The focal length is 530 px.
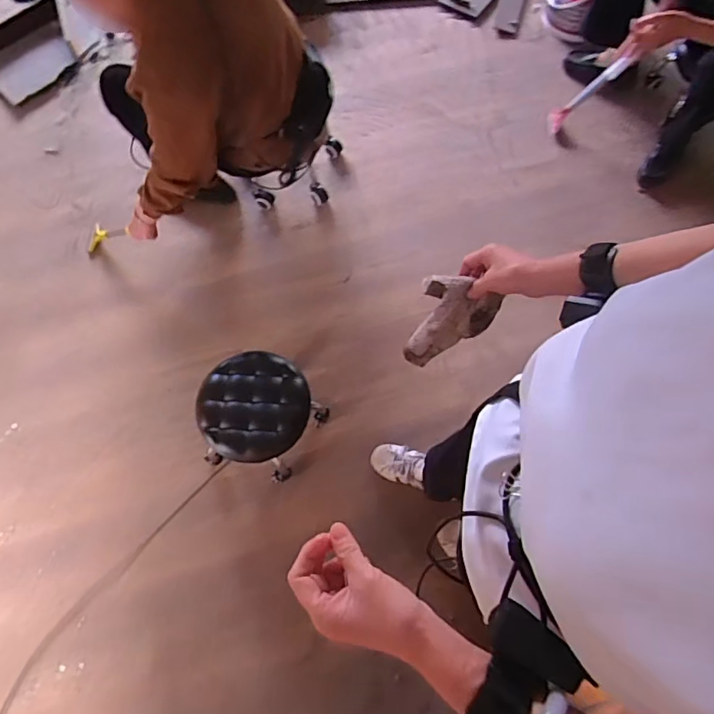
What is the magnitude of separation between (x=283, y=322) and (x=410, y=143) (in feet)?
2.217

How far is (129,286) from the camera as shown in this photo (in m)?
1.517

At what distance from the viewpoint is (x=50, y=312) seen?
4.841ft

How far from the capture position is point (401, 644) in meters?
0.399

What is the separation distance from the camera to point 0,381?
4.590ft

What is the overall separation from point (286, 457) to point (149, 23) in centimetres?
94.0

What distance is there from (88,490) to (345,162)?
1.131 m

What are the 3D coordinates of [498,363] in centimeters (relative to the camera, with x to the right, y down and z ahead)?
(36.2, 1.7, 136.5)

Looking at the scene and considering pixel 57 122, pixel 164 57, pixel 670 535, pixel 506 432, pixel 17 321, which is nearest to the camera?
pixel 670 535

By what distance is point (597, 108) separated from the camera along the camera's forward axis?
5.320ft

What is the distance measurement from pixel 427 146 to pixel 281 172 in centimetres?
52.5

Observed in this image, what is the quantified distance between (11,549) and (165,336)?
1.986 feet

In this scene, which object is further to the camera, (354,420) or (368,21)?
(368,21)

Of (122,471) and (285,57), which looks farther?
(122,471)

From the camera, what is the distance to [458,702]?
14.82 inches

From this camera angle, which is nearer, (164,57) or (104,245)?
(164,57)

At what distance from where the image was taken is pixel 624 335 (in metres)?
0.330

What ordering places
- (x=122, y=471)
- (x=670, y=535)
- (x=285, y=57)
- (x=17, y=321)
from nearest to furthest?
(x=670, y=535) → (x=285, y=57) → (x=122, y=471) → (x=17, y=321)

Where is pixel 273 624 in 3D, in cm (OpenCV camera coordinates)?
(-18.3, 59.0, 117.6)

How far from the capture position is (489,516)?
0.482 meters

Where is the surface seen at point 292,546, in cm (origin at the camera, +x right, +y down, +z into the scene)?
(-14.9, 43.5, 122.5)

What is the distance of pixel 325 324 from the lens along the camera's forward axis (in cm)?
148.3

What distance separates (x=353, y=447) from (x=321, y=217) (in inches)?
26.28
